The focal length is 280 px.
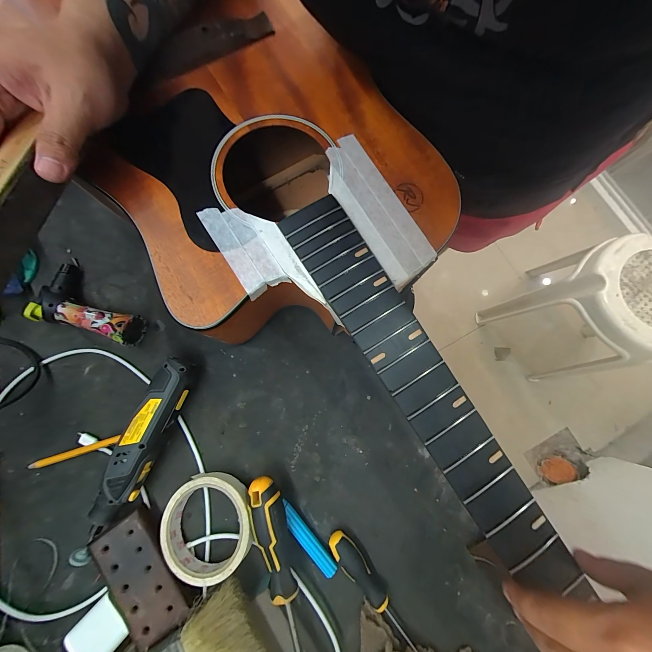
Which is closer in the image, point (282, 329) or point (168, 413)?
point (168, 413)

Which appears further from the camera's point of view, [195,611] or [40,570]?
[40,570]

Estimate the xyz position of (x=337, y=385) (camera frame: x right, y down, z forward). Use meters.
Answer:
(0.014, 0.072, 0.336)

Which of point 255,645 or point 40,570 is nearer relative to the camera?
point 255,645

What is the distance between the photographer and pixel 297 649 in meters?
0.258

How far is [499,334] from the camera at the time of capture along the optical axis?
113.5 cm

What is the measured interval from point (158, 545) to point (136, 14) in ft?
1.594

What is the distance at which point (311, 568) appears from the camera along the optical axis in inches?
11.71

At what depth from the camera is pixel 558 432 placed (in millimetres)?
1054

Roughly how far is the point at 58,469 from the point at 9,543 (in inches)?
3.30

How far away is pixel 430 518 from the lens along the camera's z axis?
310mm

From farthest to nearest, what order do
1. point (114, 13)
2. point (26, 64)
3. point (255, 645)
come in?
point (255, 645), point (114, 13), point (26, 64)

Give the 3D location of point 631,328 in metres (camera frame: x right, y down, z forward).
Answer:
(0.746, 0.007, 0.678)

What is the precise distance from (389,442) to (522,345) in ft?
3.486

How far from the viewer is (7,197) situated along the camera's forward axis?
187 millimetres

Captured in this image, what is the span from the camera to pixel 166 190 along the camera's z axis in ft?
0.820

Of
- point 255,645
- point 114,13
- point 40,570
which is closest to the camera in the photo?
point 114,13

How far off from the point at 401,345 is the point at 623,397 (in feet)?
4.639

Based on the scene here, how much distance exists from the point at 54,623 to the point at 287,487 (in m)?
0.257

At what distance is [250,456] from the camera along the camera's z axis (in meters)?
0.319

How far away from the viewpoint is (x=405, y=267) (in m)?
0.248

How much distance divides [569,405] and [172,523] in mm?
1352

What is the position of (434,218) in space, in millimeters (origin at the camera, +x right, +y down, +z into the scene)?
(100, -99, 256)
